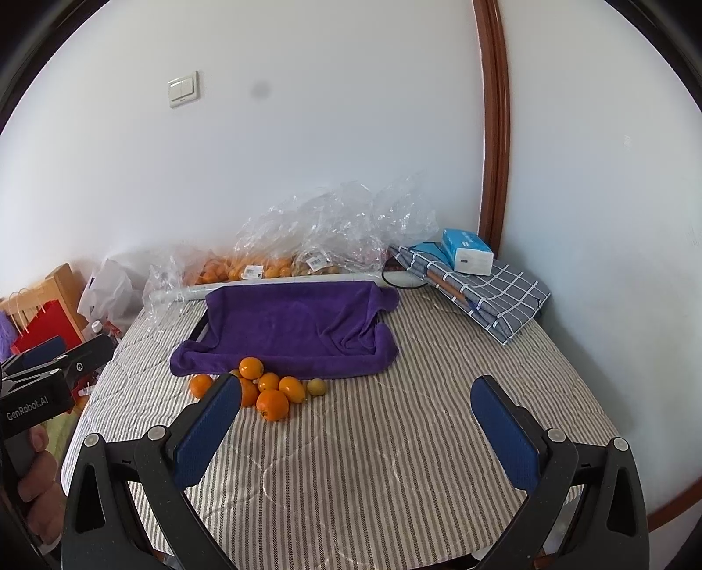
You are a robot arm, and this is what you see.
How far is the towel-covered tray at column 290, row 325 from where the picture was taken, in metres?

About 0.474 metres

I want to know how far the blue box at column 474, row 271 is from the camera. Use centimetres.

About 53.9 centimetres

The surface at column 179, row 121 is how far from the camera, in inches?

About 18.4 inches

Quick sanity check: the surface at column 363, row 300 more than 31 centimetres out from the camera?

Yes

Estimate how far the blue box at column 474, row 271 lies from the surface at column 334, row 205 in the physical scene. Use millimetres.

About 354 millimetres

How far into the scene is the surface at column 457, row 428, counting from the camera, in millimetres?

About 297 millimetres

